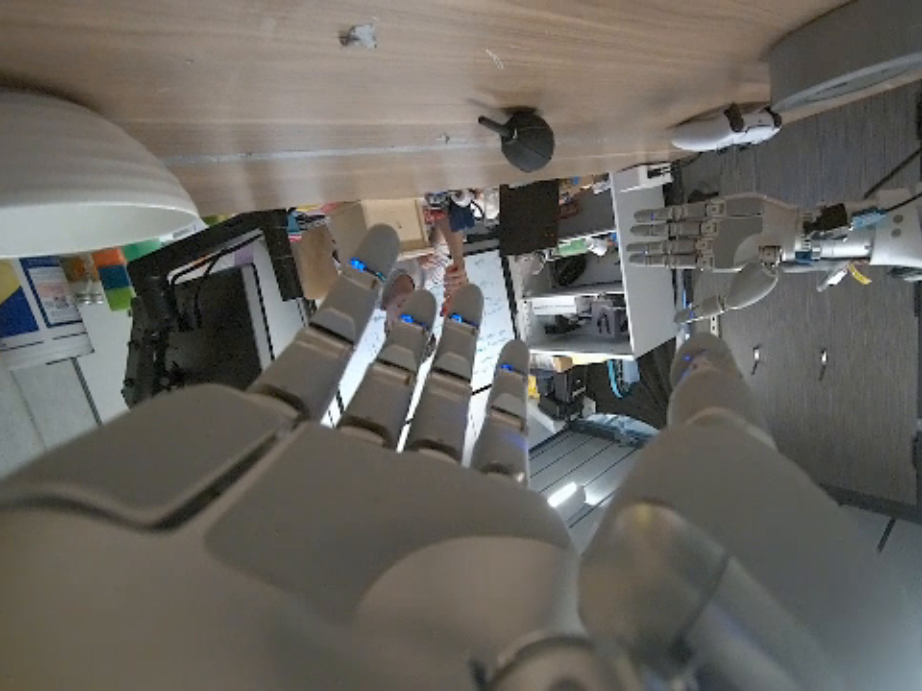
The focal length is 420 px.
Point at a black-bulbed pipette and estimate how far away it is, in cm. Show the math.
Position in the image: (525, 141)
Opposite edges: (501, 150), (542, 119)
Size in the image = √((542 − 501)² + (150 − 119)²) = 51 px
Physical size ≈ 5.2 cm
Depth = focal length × physical size / size in the image = 420 × 5.2 / 51 = 42.8 cm
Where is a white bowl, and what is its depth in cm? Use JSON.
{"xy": [39, 183], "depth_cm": 20.1}
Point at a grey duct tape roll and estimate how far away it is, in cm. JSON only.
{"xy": [861, 47], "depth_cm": 35.7}
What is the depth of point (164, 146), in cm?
33.2
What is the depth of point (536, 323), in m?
2.828
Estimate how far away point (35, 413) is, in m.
1.214
